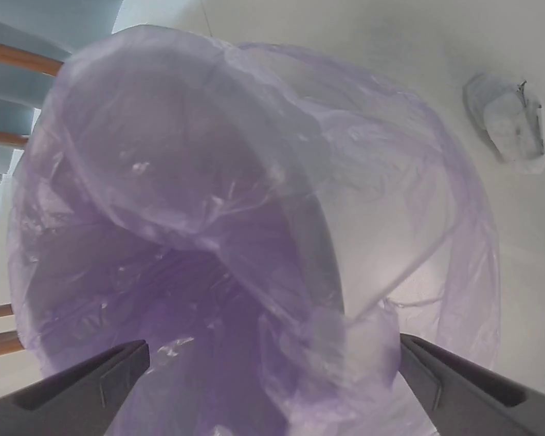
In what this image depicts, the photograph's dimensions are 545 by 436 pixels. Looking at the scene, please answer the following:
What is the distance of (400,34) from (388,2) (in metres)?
0.046

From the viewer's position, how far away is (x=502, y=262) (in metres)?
0.220

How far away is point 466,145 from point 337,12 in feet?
0.700

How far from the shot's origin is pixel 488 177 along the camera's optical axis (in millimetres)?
222

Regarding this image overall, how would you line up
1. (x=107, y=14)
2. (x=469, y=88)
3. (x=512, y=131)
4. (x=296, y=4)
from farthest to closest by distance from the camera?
1. (x=107, y=14)
2. (x=296, y=4)
3. (x=469, y=88)
4. (x=512, y=131)

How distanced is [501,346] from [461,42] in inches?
13.16

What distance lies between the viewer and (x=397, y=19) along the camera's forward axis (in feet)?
0.786

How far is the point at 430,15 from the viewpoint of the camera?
0.737 feet

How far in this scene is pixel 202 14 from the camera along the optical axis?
33.3 cm

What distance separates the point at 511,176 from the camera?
21.2cm

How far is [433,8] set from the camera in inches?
8.71

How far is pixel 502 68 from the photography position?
202mm

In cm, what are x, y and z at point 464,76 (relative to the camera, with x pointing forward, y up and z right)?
(22.1, 14.8, 20.1)

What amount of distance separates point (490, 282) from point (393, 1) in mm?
327

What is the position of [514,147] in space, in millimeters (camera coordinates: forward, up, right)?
(195, 66, 232)

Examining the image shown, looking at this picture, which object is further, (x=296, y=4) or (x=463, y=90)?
(x=296, y=4)

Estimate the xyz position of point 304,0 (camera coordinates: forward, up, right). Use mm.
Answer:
(277, 274, 41)

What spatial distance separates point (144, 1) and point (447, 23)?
19.47 inches

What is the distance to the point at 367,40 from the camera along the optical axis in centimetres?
25.7

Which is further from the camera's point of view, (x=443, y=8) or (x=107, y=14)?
(x=107, y=14)

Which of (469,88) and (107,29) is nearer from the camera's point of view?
(469,88)

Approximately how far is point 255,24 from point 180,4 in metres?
0.163

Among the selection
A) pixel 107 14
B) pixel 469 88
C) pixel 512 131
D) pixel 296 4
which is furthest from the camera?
pixel 107 14
